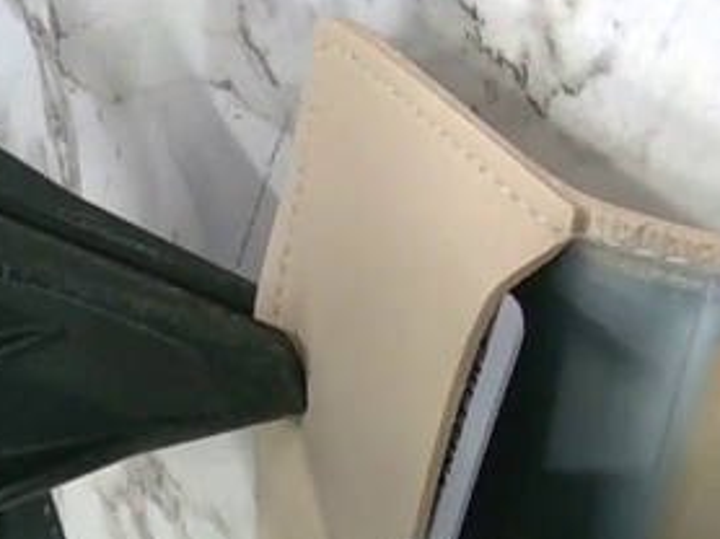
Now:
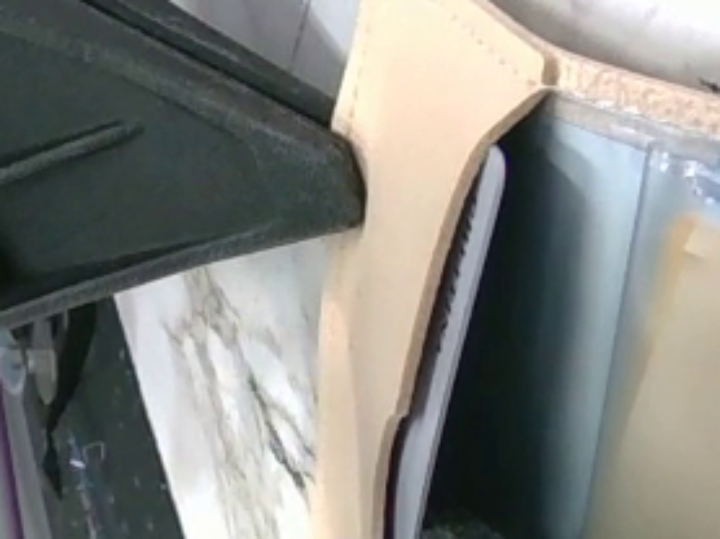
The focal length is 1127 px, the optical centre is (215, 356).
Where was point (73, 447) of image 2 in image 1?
out of view
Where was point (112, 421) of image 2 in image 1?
out of view
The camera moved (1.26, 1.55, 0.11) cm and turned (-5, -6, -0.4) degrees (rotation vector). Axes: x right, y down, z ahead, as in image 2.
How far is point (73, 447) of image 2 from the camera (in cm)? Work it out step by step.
Same point in image 1: out of view, so can't triangulate
Depth by eye ≈ 37.1 cm
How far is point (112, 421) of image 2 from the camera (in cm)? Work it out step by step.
Same point in image 1: out of view, so can't triangulate
Depth by eye ≈ 33.9 cm
